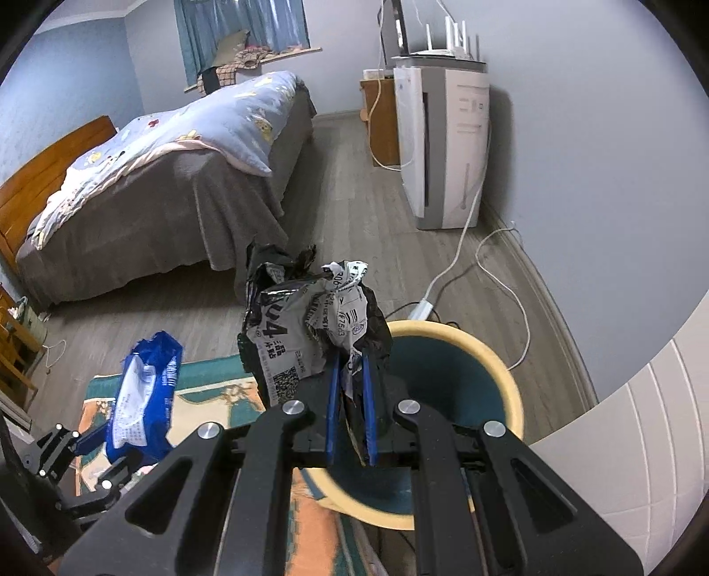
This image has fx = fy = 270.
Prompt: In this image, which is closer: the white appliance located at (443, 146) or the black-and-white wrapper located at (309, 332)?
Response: the black-and-white wrapper

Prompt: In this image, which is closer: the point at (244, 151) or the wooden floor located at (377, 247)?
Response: the point at (244, 151)

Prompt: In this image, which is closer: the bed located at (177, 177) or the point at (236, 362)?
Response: the point at (236, 362)

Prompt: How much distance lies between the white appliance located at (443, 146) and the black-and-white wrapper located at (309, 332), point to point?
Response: 81.0 cm

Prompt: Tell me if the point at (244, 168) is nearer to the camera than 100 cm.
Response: yep

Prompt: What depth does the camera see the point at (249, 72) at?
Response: 207.7 cm

